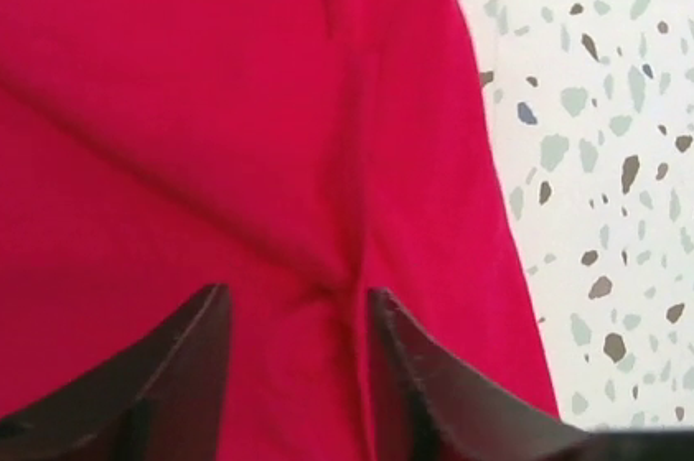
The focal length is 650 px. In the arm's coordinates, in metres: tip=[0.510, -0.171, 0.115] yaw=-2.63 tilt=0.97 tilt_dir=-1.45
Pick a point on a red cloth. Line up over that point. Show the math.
Red cloth: pixel (132, 46)
Where the gripper would land: (173, 263)
Offset right in the image ≈ -0.016 m
Offset up in the image ≈ 0.077 m
Image right, in the arm's axes = (cos(yaw), sin(yaw)) = (cos(-2.63), sin(-2.63)) = (-0.872, -0.490)
Image up, in the arm's axes = (-sin(yaw), cos(yaw)) = (0.490, -0.872)
Move = offset right × image right + offset up × image up = -0.016 × (-0.872, -0.490) + 0.077 × (0.490, -0.872) = (0.052, -0.059) m
Target = tip + move = (0.510, -0.171) + (0.052, -0.059) = (0.562, -0.230) m
Length of the move = √(0.052² + (-0.059)²) = 0.079 m
Lined up before the move (within 0.02 m)? 0.079 ≥ 0.02, so no
